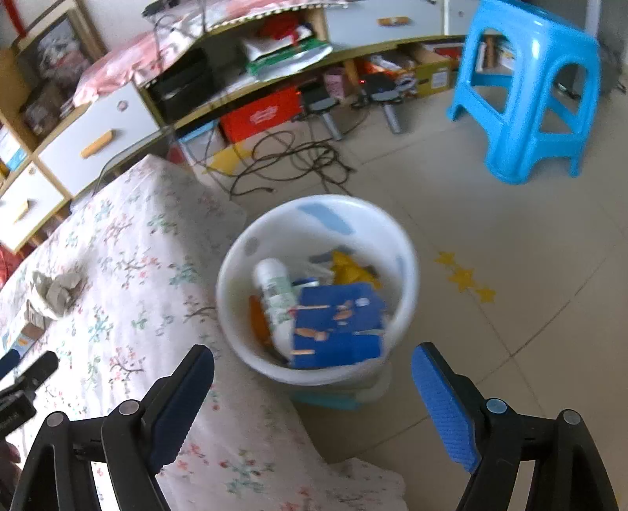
The distance between the lens and the blue carton @ <337, 322> is 21.7 centimeters.
Between the white trash bin @ <404, 252> and the white plastic bottle @ <274, 291>, the one closer to the camera is the white trash bin.
Comparing the surface at <484, 315> and the surface at <115, 199>, the more distant object is the surface at <484, 315>.
Comparing the surface at <537, 177> and the surface at <234, 154>, the more distant object is the surface at <234, 154>.
Between the surface at <255, 459> and the surface at <219, 202>, the more distant from the lens is the surface at <219, 202>.
The surface at <403, 107> lies at roughly 85.1 centimeters from the camera.
Straight-line distance, the blue carton @ <337, 322> to the surface at <115, 199>: 39.6 centimeters.
